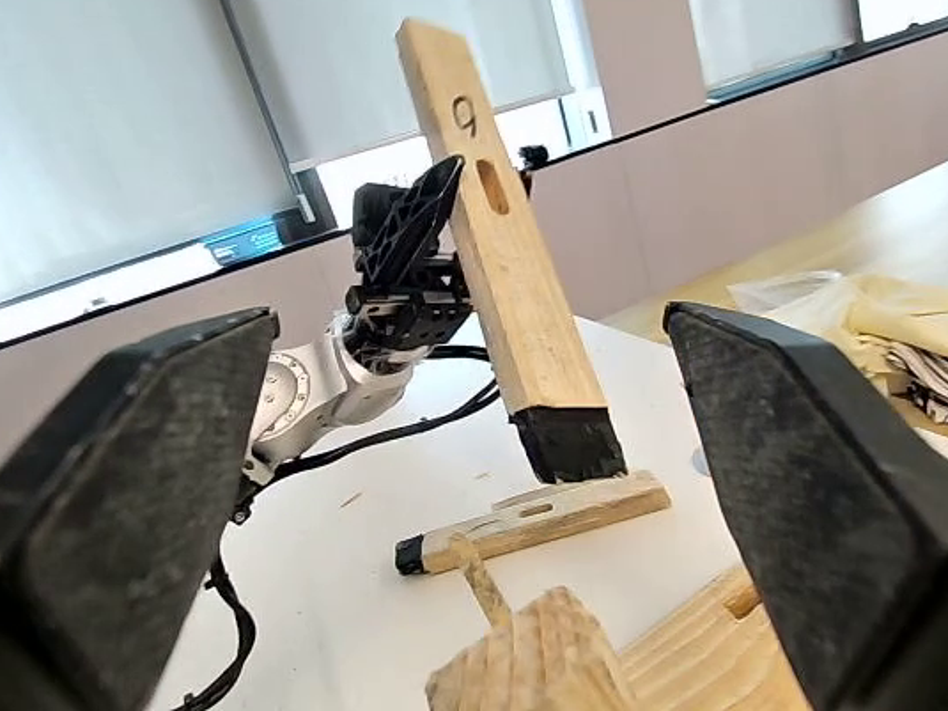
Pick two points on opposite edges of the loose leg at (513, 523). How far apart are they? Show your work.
Real size ≈ 24.8 cm
Edges: (394, 558), (660, 482)
Size in the image = √((660 - 394)² + (558 - 482)²) = 277 px
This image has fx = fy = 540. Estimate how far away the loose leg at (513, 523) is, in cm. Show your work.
Distance from the camera = focal length × real size / size in the image = 540 × 24.8 / 277 = 48.3 cm
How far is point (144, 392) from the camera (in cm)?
6.5
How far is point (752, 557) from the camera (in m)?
0.08
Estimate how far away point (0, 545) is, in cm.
4.8
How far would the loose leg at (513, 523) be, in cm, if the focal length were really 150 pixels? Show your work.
Distance from the camera = focal length × real size / size in the image = 150 × 24.8 / 277 = 13.4 cm
